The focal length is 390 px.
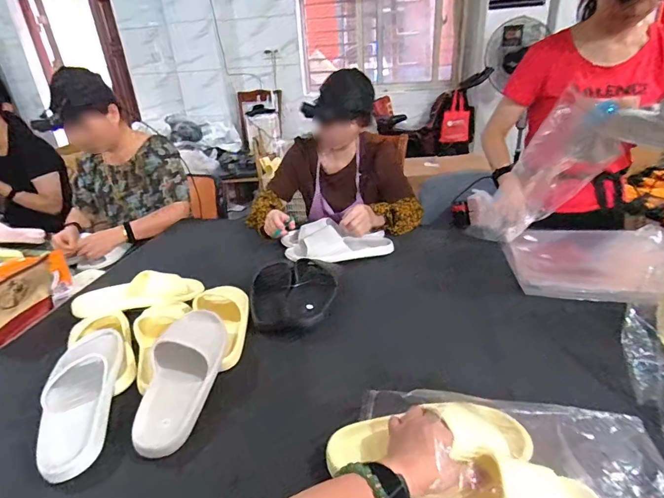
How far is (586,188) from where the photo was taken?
100.0cm

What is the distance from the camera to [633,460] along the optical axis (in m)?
0.49

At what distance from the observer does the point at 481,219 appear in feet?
5.28

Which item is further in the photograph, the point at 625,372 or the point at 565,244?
the point at 565,244

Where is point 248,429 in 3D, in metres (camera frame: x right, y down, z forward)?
(-0.127, 0.274, 0.589)

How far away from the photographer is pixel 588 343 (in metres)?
0.65

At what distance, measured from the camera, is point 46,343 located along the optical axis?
0.79 metres

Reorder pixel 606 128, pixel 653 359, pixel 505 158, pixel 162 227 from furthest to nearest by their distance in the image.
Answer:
pixel 162 227
pixel 505 158
pixel 606 128
pixel 653 359

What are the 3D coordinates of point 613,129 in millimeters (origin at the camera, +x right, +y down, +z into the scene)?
(617, -262, 853)

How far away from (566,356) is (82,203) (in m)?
1.61

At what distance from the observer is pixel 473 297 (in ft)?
2.64

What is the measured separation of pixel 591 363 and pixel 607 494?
0.23 metres

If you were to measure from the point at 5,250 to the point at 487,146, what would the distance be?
157.2cm

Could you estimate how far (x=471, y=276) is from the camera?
0.84 m

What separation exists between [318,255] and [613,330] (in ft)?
2.02

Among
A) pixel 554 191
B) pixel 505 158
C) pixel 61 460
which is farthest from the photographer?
pixel 505 158

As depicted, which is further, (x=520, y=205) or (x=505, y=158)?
(x=505, y=158)

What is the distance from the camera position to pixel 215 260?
1.04 m

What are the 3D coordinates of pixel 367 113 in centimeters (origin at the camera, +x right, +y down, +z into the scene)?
(11.0, -41.8, 119.6)

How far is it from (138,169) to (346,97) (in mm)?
798

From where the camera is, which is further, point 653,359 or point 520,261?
point 520,261

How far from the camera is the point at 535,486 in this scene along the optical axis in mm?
452

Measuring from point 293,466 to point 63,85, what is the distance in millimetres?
1324
